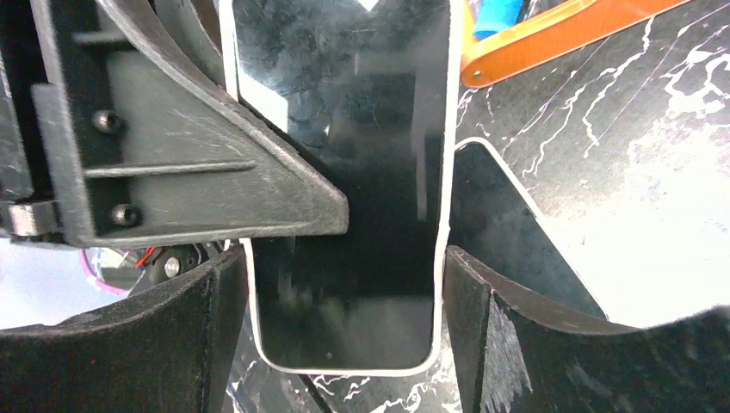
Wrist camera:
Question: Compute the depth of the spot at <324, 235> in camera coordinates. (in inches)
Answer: 5.3 inches

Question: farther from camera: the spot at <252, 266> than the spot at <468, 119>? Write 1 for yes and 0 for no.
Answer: 0

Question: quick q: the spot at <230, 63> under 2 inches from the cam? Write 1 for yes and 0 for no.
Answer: 0

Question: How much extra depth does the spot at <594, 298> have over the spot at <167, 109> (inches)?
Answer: 4.0 inches

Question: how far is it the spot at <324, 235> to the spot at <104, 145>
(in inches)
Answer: 2.9 inches

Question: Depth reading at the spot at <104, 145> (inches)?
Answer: 4.4 inches

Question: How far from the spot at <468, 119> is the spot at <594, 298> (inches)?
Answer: 5.8 inches

